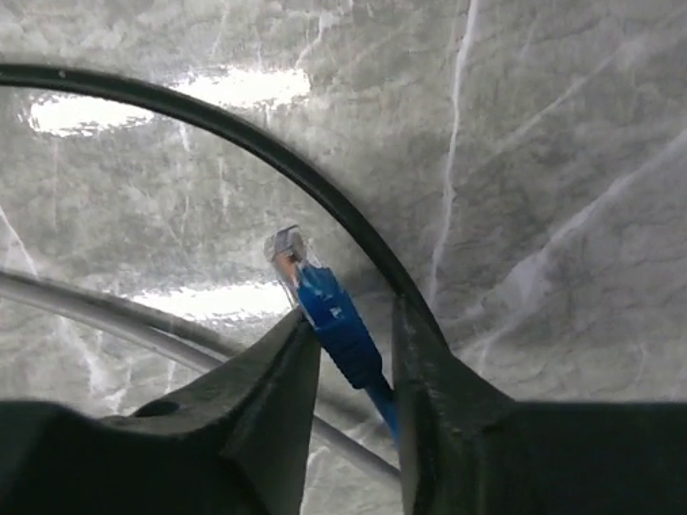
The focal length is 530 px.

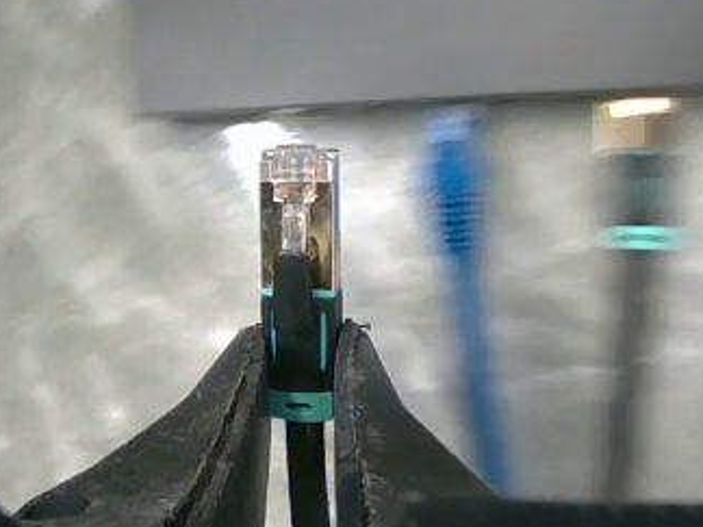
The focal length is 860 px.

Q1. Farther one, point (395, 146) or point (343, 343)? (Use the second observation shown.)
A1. point (395, 146)

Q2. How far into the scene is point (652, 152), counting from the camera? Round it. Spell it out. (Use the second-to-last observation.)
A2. five inches

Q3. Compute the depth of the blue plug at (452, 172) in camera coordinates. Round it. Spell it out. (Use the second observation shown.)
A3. eight inches

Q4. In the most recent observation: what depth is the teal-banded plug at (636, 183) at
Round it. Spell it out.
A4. eight inches

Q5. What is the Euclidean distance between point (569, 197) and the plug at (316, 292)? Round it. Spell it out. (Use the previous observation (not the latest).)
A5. three inches

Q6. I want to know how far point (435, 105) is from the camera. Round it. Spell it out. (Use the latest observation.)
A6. eight inches

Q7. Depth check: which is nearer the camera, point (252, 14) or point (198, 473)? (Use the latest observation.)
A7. point (198, 473)

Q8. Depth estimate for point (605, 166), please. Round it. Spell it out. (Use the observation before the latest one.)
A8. six inches

